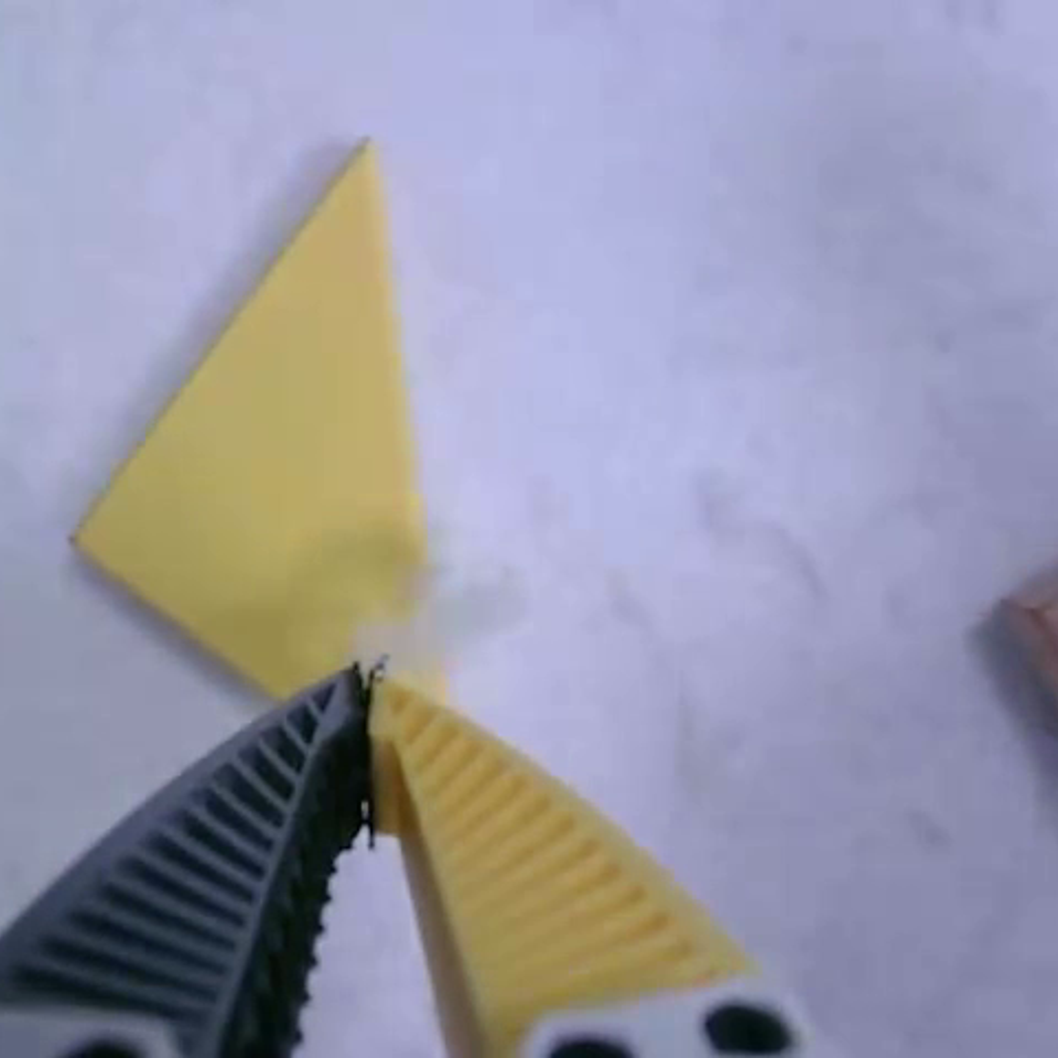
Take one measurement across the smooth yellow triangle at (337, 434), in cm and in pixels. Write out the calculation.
True size ~ 3.4 cm
Edge pixels: (216, 344), (416, 493)
Size in the image = sqrt((416 - 216)**2 + (493 - 344)**2) = 249 px
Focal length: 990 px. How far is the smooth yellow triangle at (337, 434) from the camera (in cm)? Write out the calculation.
Depth = focal length * true size / size in the image = 990 * 3.4 / 249 = 13.5 cm
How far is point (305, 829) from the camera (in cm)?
10.2
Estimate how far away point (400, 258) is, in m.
0.142
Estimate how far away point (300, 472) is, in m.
0.139
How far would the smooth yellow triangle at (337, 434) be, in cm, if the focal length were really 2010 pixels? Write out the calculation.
Depth = focal length * true size / size in the image = 2010 * 3.4 / 249 = 27.4 cm
